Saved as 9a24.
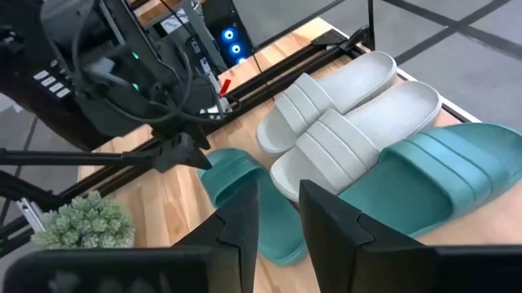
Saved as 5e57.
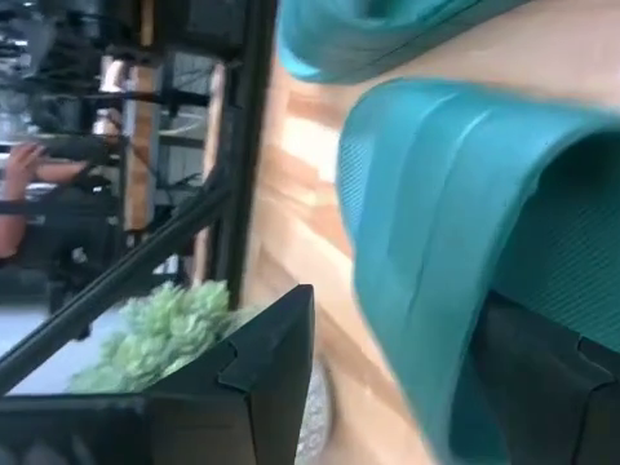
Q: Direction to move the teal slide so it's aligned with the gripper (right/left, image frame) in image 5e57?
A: left
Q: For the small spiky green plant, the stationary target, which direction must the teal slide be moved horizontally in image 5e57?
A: left
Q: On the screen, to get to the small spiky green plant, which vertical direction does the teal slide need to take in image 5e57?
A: down
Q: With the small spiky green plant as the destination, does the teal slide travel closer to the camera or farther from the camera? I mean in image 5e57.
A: farther
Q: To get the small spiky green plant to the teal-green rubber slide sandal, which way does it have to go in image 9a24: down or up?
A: up
